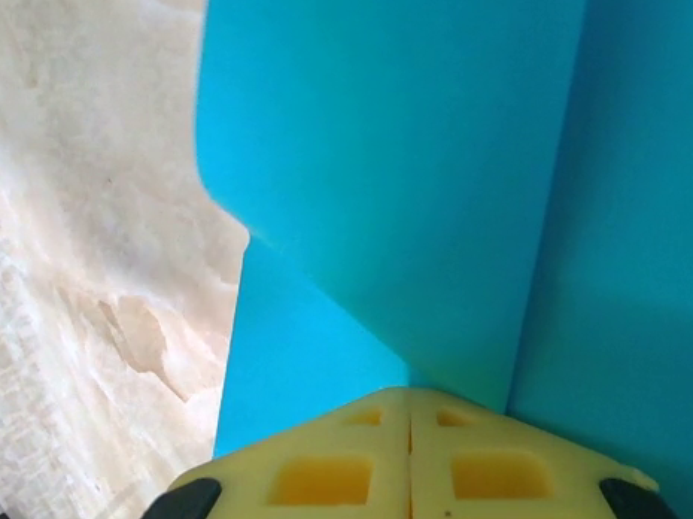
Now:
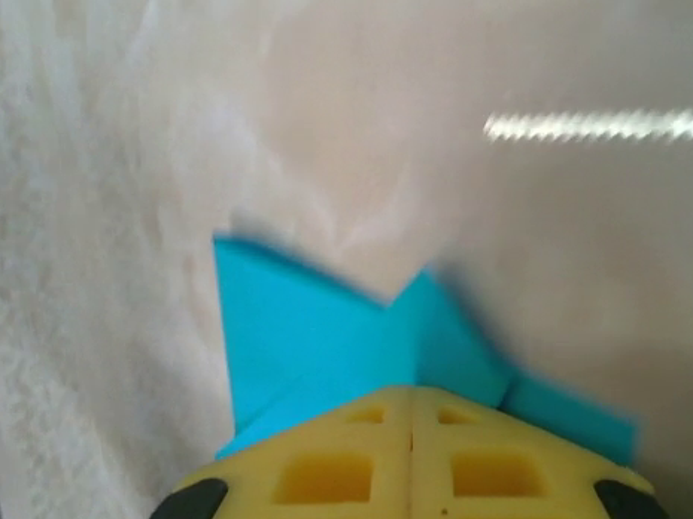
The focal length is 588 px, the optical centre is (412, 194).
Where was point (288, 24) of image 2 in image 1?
out of view
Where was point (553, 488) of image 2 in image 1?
on the gripper
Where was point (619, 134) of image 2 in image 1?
out of view
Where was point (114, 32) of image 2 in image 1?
out of view
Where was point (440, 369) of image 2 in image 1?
moved
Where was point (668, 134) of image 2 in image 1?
out of view
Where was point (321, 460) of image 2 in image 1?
moved
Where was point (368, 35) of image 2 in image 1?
out of view
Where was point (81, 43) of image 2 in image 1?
out of view
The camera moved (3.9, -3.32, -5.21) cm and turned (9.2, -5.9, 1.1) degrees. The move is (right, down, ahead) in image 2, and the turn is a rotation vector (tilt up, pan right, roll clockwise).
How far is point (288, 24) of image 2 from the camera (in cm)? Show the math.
Same point in image 1: out of view, so can't triangulate
Depth by eye ~ 10.1 cm
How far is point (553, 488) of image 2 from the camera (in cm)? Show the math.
Same point in image 1: it moves with the camera, so can't triangulate
Depth by eye ~ 6.2 cm
